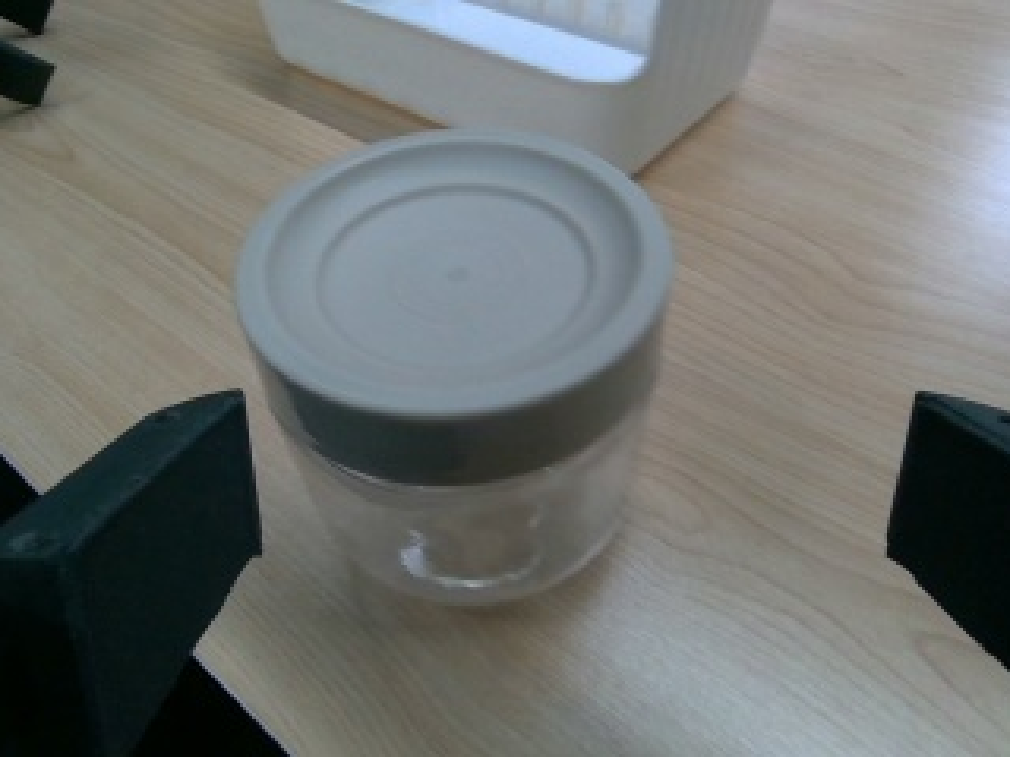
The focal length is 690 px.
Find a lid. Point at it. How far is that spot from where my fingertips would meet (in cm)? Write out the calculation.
Where the fingertips would meet: pixel (564, 418), depth: about 11.2 cm
Lid: pixel (459, 266), depth: about 12.8 cm
Forward = object depth - fingertip depth = 12.8 - 11.2 = 1.6 cm
Right of the fingertips: about -1.8 cm
Down from the fingertips: about -2.7 cm
Total distance = sqrt(forward^2 + right^2 + down^2) = sqrt(1.6^2 + (-1.8)^2 + (-2.7)^2) = 3.6 cm
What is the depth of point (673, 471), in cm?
19.3
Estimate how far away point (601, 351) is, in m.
0.108
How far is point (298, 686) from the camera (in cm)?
15.8
